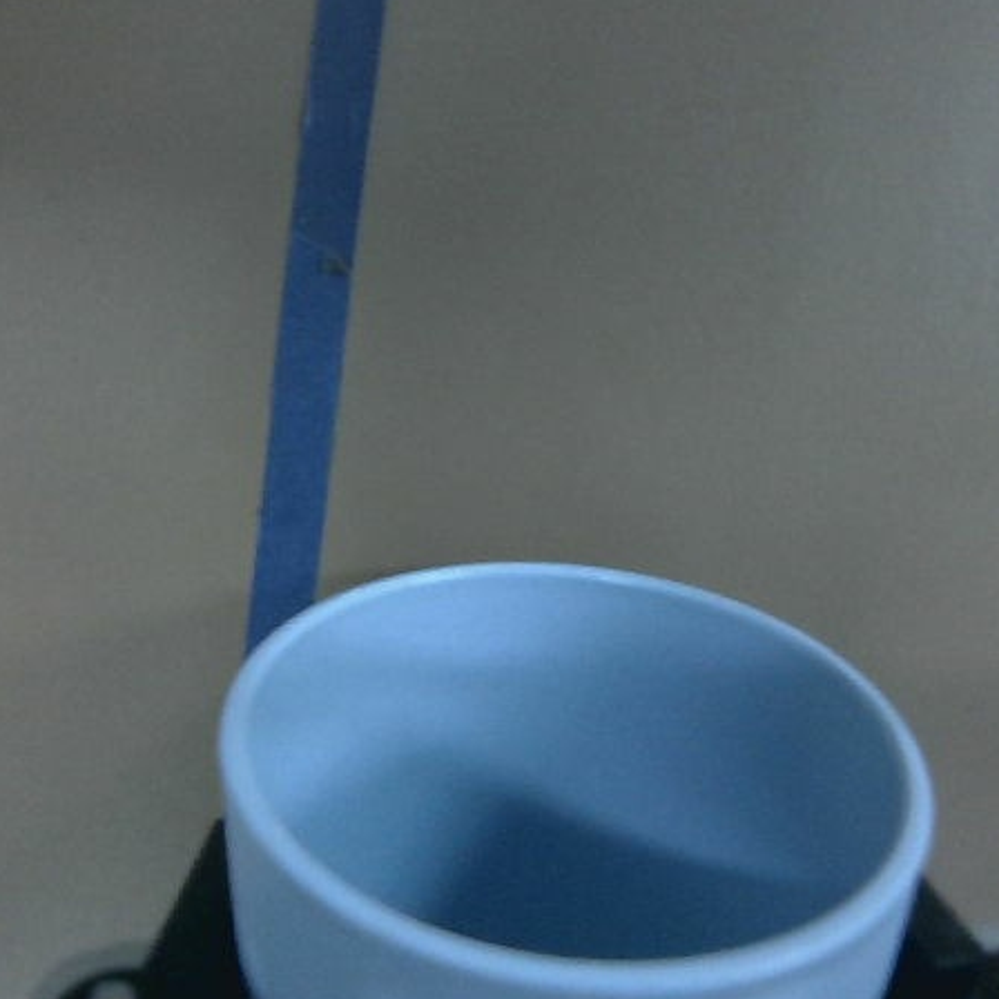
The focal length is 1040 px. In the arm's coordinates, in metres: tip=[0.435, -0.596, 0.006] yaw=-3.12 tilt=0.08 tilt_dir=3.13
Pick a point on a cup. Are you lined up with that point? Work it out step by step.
Cup: at (632, 786)
Spot straight below the gripper: (534, 849)
Error right in the picture ≈ 0.014 m
Error up in the picture ≈ 0.011 m
Picture right, in the arm's axes = (cos(yaw), sin(yaw)) = (cos(-3.12), sin(-3.12)) = (-1.000, -0.022)
Picture up, in the arm's axes = (-sin(yaw), cos(yaw)) = (0.022, -1.000)
Move = error right · picture right + error up · picture up = 0.014 · (-1.000, -0.022) + 0.011 · (0.022, -1.000) = (-0.014, -0.011) m
New position = tip + move = (0.435, -0.596) + (-0.014, -0.011) = (0.421, -0.607) m
Length of the move = √((-0.014)² + (-0.011)²) = 0.018 m
Lined up (within 0.02 m)? 0.018 < 0.02, so yes
